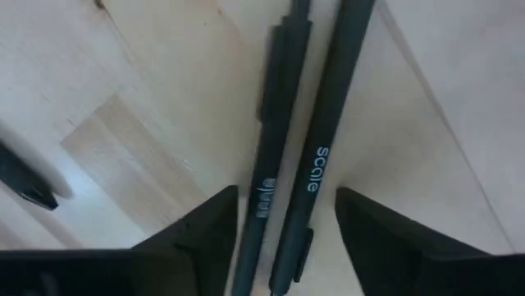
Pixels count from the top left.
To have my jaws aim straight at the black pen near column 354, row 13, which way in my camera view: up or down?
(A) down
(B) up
(B) up
